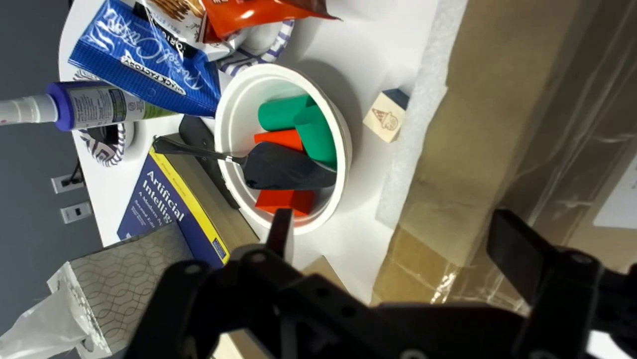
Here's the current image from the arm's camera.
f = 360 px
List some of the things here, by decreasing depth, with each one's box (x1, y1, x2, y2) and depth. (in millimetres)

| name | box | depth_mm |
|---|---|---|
| patterned paper plate | [73, 70, 134, 167] | 586 |
| cardboard box | [118, 148, 259, 268] | 480 |
| tissue box | [47, 223, 193, 359] | 408 |
| white purple bottle | [0, 81, 174, 131] | 376 |
| patterned paper plate | [217, 20, 295, 77] | 371 |
| white bowl | [214, 64, 352, 235] | 366 |
| black spatula | [153, 137, 336, 190] | 342 |
| blue snack bag | [69, 0, 220, 117] | 341 |
| red block | [254, 129, 303, 152] | 341 |
| tissue box | [363, 89, 409, 143] | 287 |

